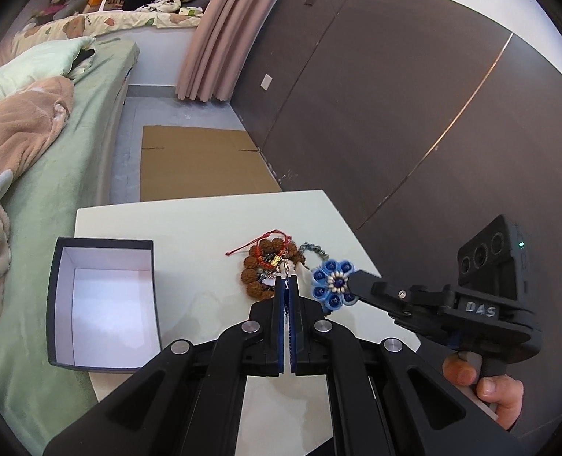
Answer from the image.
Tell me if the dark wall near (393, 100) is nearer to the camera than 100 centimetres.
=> yes
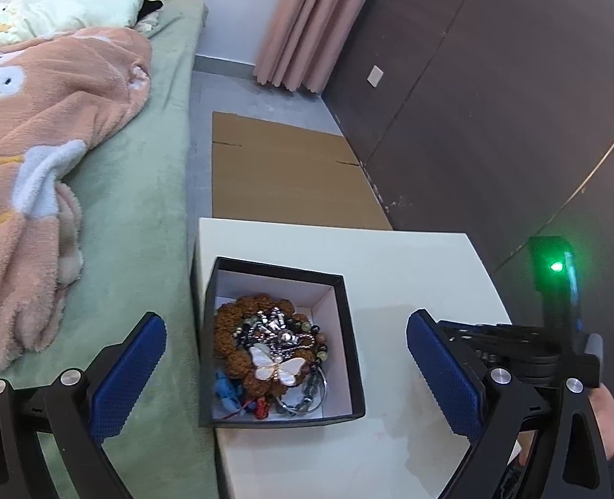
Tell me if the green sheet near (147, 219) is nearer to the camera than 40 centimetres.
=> yes
